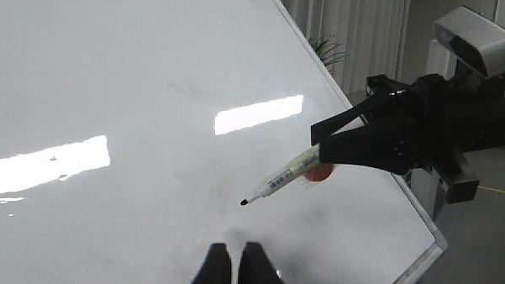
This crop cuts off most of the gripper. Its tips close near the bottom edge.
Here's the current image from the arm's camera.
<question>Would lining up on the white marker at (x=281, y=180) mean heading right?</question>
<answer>Yes</answer>
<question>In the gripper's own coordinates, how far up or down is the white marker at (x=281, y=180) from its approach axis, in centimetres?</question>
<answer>Down 7.7 centimeters</answer>
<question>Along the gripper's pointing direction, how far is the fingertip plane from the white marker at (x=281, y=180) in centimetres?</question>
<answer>Roughly 23.5 centimeters</answer>
